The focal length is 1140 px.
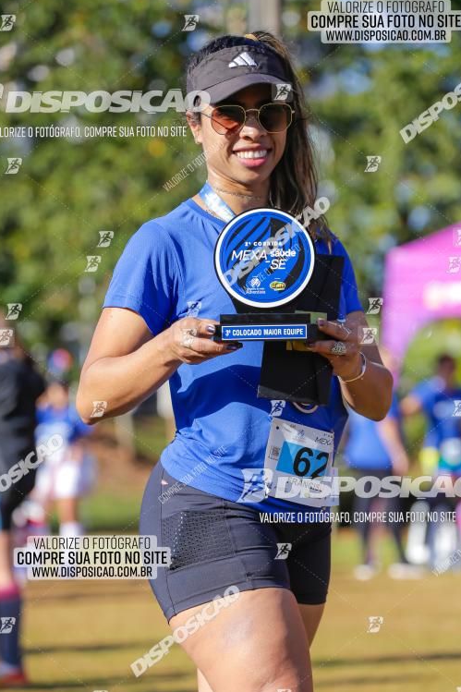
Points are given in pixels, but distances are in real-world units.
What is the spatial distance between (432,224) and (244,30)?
11.9 ft

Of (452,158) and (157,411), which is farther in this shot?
(157,411)

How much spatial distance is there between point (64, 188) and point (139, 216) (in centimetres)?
81

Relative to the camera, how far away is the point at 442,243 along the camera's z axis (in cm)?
1000

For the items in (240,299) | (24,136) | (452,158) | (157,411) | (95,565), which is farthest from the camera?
(157,411)

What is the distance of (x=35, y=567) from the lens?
15.5 ft

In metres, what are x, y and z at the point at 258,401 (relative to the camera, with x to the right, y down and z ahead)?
(0.06, 0.12, 2.49)

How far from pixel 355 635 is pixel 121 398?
18.1 feet

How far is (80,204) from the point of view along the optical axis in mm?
9935

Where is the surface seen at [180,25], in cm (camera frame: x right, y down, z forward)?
(-37, -240, 856)

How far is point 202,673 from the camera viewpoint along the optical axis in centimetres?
255

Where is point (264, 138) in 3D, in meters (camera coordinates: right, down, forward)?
(0.08, -0.47, 2.58)

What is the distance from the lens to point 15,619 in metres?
5.89

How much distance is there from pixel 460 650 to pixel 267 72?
5.11 m

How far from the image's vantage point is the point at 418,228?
11.0m

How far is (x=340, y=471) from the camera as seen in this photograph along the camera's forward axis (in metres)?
10.5

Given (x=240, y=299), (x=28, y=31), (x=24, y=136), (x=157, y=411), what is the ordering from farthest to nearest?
(x=157, y=411) > (x=28, y=31) > (x=24, y=136) > (x=240, y=299)

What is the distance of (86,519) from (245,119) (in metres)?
14.0

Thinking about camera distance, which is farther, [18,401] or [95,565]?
[18,401]

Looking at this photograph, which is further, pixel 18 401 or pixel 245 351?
pixel 18 401

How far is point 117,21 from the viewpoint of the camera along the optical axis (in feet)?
29.3

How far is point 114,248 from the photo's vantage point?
8753 mm

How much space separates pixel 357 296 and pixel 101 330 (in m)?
0.65
